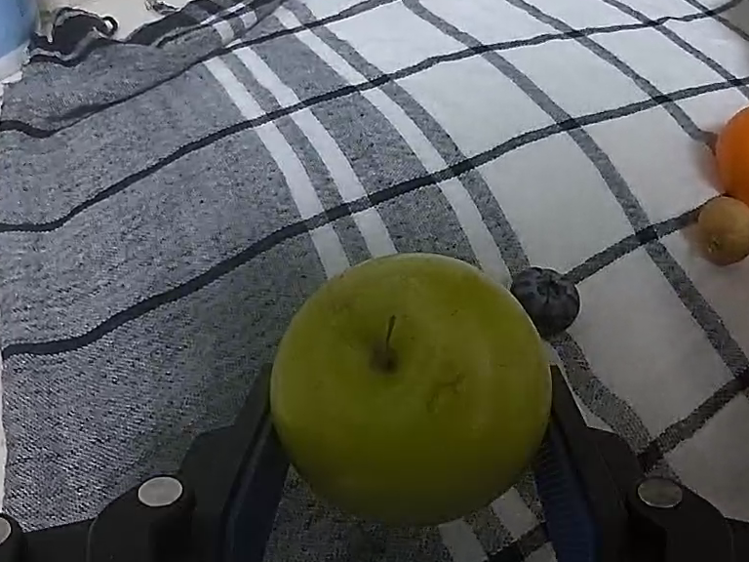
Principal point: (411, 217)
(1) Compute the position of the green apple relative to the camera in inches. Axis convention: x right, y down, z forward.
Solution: [0.0, 0.8, 3.4]
